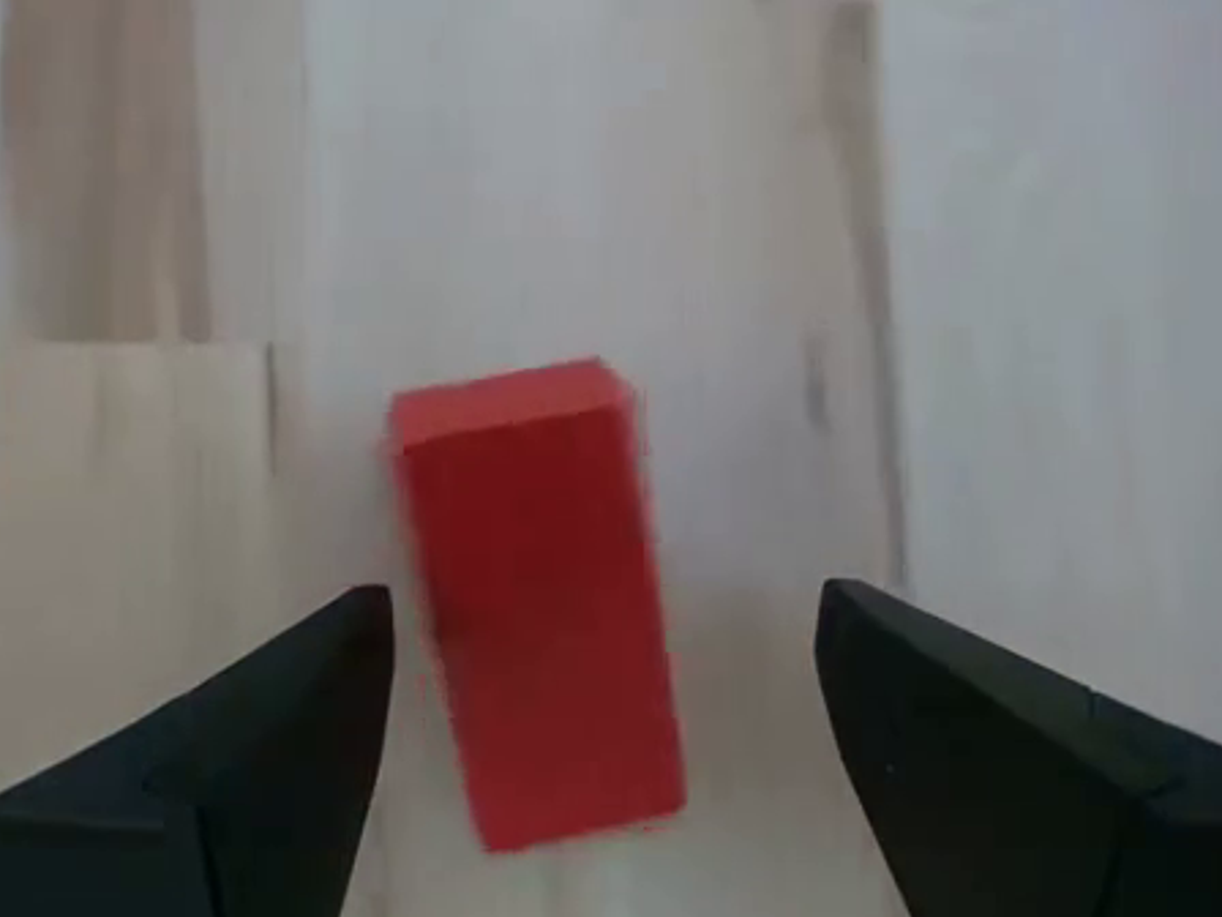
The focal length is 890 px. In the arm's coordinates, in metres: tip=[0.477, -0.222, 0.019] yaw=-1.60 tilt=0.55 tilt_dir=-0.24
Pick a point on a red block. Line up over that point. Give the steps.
Red block: pixel (535, 601)
Where the gripper would land: (609, 623)
Offset right in the image ~ -0.011 m
Offset up in the image ~ 0.003 m
Image right, in the arm's axes = (cos(yaw), sin(yaw)) = (cos(-1.60), sin(-1.60)) = (-0.029, -1.000)
Image up, in the arm's axes = (-sin(yaw), cos(yaw)) = (1.000, -0.029)
Move = offset right * image right + offset up * image up = -0.011 * (-0.029, -1.000) + 0.003 * (1.000, -0.029) = (0.003, 0.011) m
Goal = tip + move = (0.477, -0.222) + (0.003, 0.011) = (0.480, -0.211) m
Distance to move = sqrt(0.003**2 + 0.011**2) = 0.011 m
Lined up to begin with (within 0.02 m)? 0.011 < 0.02, so yes
